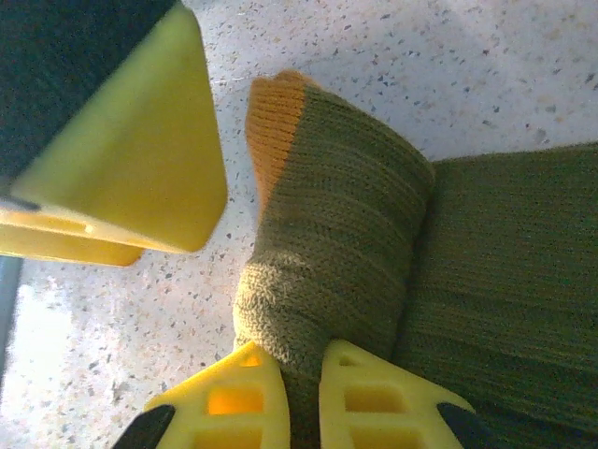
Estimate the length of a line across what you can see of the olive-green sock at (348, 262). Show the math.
True size ~ 4.5 cm
Endpoints: (252, 256), (410, 267)
Apparent size = sqrt((410 - 252)**2 + (267 - 256)**2) = 158 px
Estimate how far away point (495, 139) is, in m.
0.120
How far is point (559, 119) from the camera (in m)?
0.113
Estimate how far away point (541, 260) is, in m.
0.096
